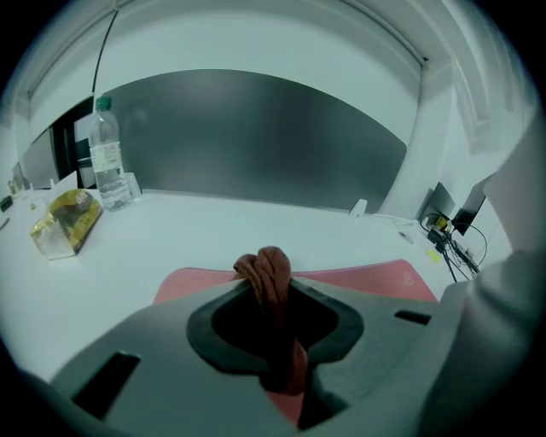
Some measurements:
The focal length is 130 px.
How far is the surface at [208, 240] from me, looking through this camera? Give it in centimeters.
17.3 centimeters
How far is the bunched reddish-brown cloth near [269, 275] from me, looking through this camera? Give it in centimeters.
9.8 centimeters
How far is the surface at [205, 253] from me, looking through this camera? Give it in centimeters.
15.3 centimeters
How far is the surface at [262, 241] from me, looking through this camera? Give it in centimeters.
19.3 centimeters
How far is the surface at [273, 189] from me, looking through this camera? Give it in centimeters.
27.4 centimeters
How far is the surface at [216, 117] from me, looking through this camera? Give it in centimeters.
17.7 centimeters
